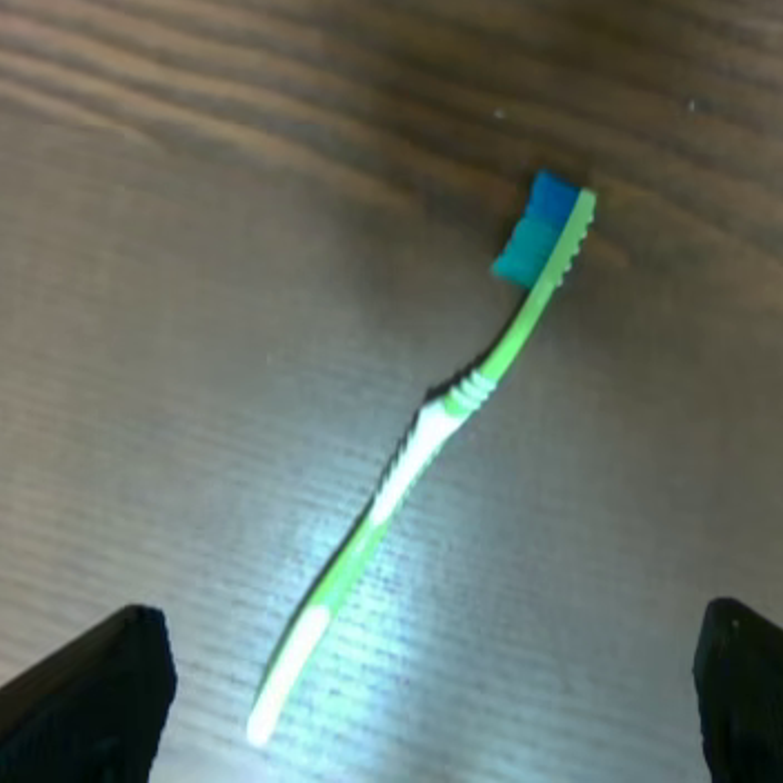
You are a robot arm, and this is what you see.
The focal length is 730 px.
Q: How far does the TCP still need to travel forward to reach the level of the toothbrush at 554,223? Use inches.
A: 5.0 inches or so.
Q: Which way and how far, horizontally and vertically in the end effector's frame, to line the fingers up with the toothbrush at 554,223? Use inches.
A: Move the gripper 1.5 inches to the right and 1.0 inches up.
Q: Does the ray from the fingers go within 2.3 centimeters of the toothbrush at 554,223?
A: no
